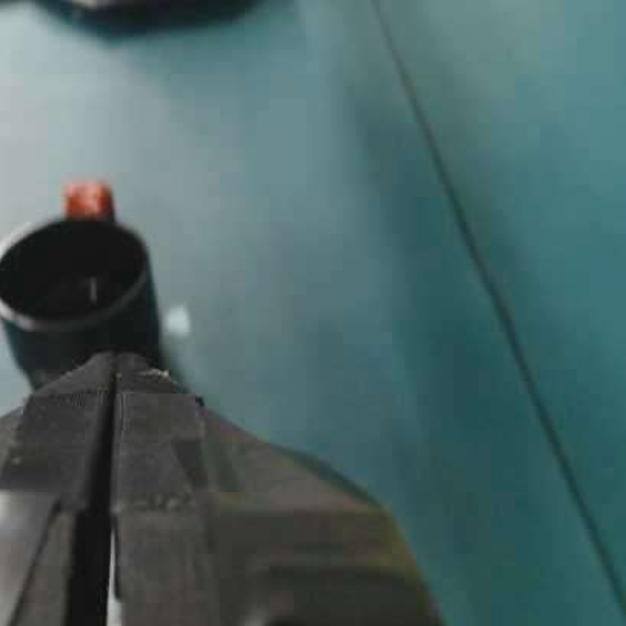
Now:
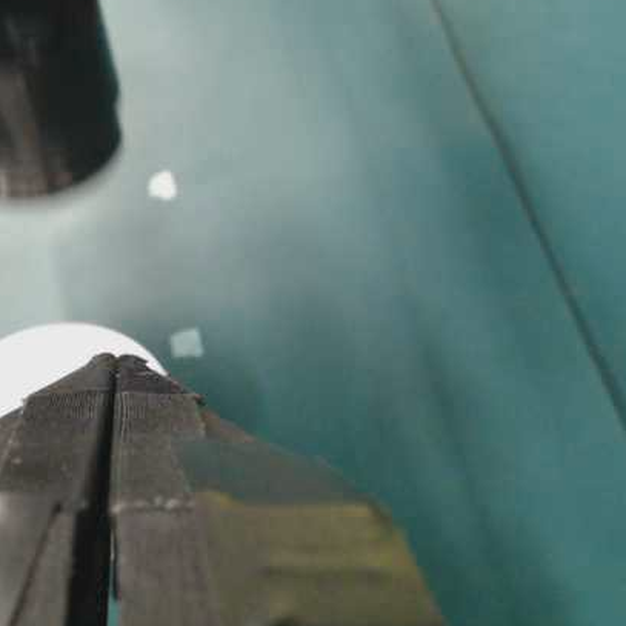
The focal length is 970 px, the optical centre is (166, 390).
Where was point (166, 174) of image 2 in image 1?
[183, 309]
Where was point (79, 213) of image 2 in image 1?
hidden
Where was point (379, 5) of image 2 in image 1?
[383, 166]
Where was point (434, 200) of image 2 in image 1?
[429, 348]
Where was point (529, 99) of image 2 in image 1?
[519, 260]
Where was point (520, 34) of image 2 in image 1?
[512, 201]
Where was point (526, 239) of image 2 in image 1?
[514, 389]
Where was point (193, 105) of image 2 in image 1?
[207, 245]
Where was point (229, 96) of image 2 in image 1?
[242, 239]
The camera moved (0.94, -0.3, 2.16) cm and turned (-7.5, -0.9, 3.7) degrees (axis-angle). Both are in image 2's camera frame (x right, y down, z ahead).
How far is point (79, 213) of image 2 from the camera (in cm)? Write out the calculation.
Match in image 1: hidden, so can't triangulate
Estimated depth ~ 45.3 cm
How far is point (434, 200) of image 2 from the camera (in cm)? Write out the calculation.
Match in image 1: (429, 348)
Lens distortion: small
Corrected for the turn = (429, 348) rotated by (7.5, 0.9, -3.7) degrees = (442, 201)
Disparity in x = 442 - 434 = 8 px, too small to triangulate
Estimated depth ~ 42.1 cm
